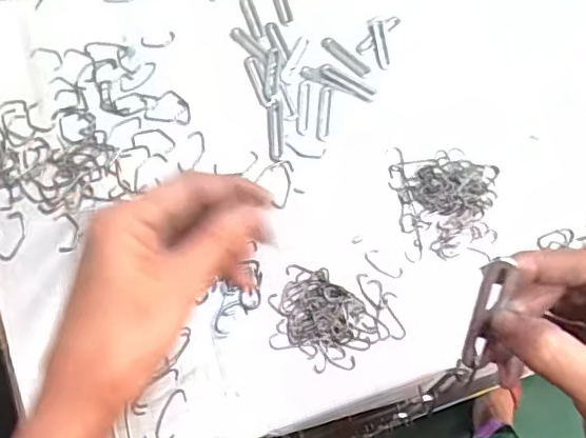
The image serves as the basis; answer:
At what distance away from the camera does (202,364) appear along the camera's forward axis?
1.428ft

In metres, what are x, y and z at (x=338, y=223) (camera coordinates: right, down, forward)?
(0.037, 0.004, 0.488)

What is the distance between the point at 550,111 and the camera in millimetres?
529

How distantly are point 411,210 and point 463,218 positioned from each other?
4.2 cm

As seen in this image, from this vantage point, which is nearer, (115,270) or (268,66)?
(115,270)

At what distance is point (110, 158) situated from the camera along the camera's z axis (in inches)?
20.06

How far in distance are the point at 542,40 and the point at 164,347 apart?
0.489 metres

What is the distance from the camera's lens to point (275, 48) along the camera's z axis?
0.565 metres

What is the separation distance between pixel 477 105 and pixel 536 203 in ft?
0.336

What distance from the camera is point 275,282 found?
46.1 centimetres

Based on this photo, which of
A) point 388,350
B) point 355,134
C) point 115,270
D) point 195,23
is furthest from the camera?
point 195,23

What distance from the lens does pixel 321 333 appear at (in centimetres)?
44.3

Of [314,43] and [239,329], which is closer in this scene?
[239,329]

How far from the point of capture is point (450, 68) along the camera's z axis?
0.553m

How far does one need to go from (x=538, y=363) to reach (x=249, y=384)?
0.798 ft

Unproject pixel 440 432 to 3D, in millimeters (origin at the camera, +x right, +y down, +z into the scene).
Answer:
(260, 378, 1065)

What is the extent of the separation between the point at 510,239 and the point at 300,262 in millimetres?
169

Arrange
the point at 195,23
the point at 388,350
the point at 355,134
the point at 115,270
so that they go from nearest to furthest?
1. the point at 115,270
2. the point at 388,350
3. the point at 355,134
4. the point at 195,23

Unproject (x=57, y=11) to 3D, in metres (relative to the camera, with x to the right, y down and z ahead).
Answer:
(-0.228, -0.202, 0.583)

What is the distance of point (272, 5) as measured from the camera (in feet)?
1.939

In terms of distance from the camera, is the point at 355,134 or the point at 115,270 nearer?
the point at 115,270

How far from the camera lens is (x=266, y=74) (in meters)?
0.551

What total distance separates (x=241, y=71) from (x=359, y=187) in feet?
0.520
